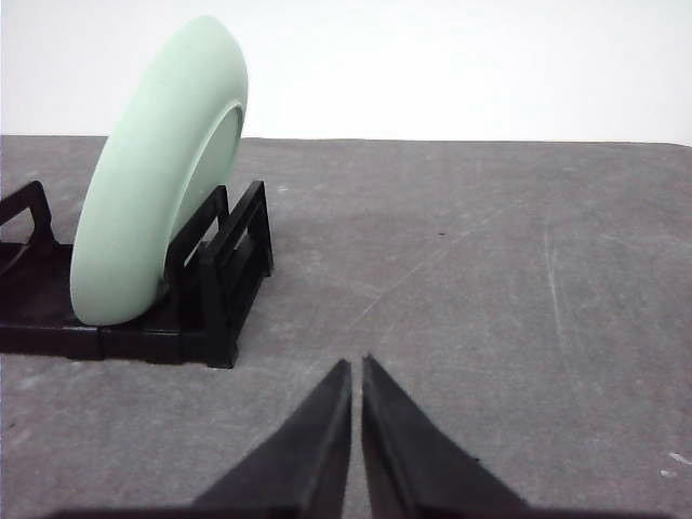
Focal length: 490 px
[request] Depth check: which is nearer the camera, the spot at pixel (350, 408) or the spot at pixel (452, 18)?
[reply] the spot at pixel (350, 408)
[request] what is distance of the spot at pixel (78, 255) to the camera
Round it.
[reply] 23cm
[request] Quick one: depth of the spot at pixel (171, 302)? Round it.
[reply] 30cm
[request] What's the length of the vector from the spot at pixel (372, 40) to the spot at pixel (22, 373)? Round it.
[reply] 55cm
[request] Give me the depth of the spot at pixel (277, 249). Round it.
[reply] 44cm
